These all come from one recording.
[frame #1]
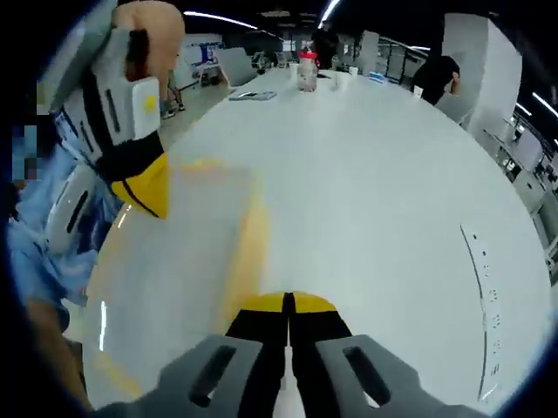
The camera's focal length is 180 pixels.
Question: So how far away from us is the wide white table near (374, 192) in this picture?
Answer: 25.5 centimetres

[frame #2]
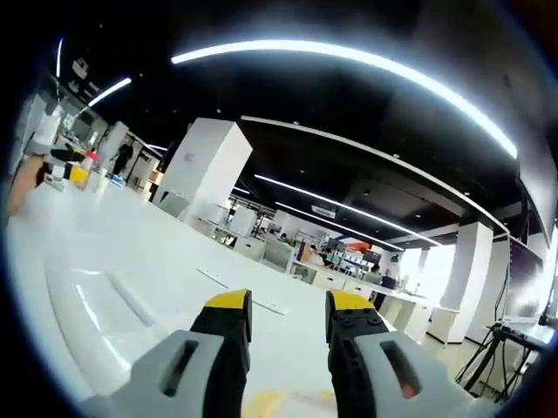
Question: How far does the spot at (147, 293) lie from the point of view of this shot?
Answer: 22.8 centimetres

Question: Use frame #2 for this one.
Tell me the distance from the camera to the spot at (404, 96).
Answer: 161.8 centimetres

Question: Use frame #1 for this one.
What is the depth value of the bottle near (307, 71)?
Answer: 52.0 centimetres

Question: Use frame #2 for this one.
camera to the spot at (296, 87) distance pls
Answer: 222.3 centimetres

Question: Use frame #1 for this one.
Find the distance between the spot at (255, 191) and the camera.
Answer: 25.6 centimetres

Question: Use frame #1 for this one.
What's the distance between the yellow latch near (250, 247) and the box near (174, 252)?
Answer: 10.1 centimetres

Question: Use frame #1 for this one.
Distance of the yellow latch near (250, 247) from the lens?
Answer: 19.9 centimetres

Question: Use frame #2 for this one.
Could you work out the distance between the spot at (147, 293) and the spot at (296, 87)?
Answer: 283.1 centimetres

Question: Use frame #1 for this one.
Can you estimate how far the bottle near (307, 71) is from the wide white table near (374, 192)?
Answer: 55.5 centimetres

